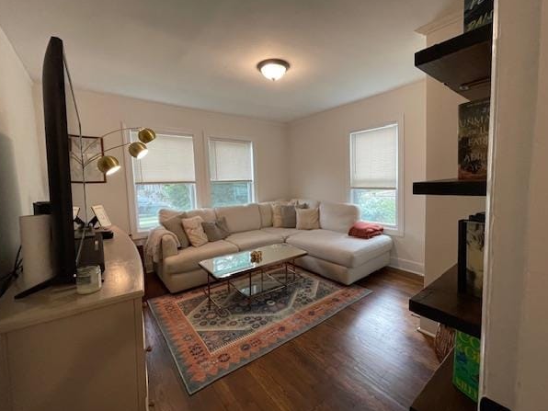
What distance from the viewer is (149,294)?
294cm

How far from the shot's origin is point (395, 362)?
177cm

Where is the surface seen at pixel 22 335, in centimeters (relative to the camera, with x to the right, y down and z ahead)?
(-87, 45, 89)

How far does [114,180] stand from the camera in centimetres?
335

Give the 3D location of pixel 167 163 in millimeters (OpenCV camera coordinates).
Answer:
(-1588, -640, 3743)

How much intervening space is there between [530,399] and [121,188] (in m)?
3.93

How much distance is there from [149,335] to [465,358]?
7.56 feet

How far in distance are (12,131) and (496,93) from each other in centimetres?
271

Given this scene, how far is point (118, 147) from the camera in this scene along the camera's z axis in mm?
3325

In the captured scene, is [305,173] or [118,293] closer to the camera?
[118,293]

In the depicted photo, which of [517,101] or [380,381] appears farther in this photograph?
[380,381]

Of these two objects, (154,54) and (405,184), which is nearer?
(154,54)

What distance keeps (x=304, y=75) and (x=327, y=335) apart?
8.60 feet

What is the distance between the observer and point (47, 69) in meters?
1.03

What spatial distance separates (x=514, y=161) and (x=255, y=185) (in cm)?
444

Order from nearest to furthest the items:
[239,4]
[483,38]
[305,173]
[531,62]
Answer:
[531,62], [483,38], [239,4], [305,173]

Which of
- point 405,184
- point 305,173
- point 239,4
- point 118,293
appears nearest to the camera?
point 118,293

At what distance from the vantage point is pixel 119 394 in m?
1.05

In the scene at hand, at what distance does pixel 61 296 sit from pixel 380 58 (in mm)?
2927

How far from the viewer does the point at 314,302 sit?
2.62 meters

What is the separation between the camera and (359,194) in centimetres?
398

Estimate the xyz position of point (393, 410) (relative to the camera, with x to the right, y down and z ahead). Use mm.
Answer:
(688, 1179, 1433)

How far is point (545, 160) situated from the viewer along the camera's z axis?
0.29 meters
